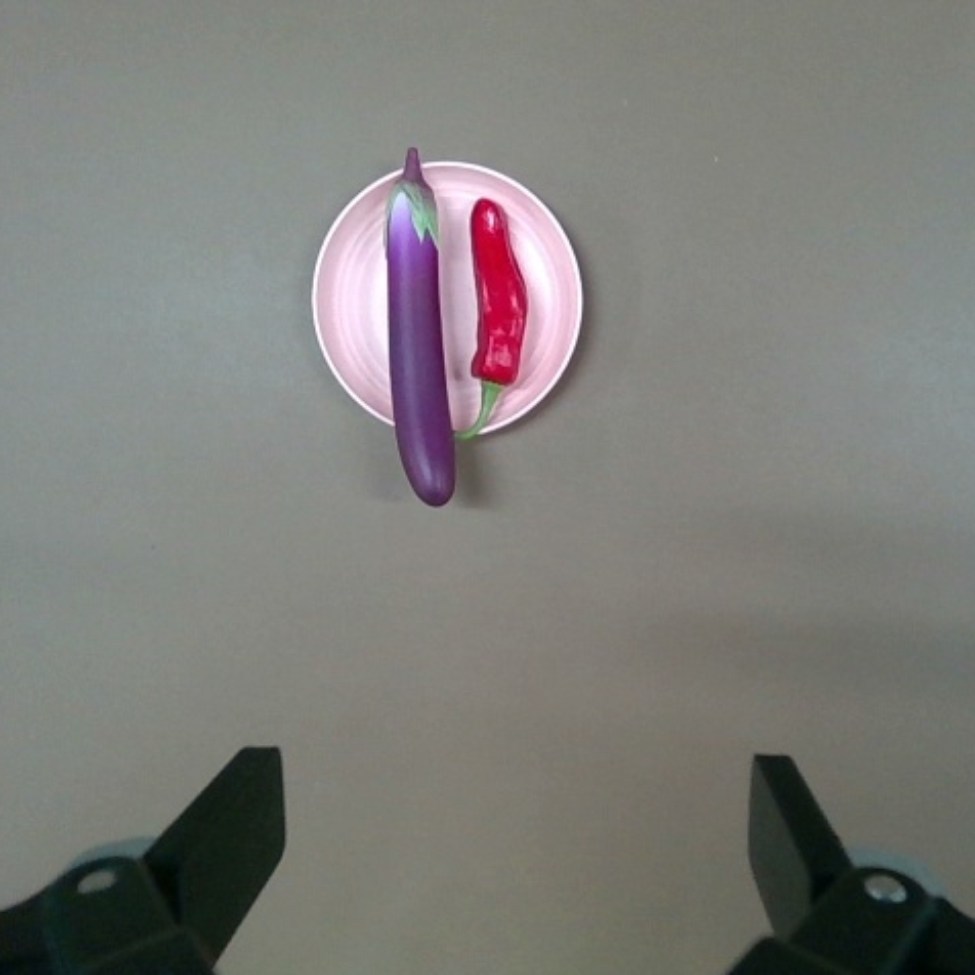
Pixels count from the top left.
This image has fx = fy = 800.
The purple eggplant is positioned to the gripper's left.
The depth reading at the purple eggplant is 55.0 cm.
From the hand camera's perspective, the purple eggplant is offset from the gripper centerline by 11.5 cm up.
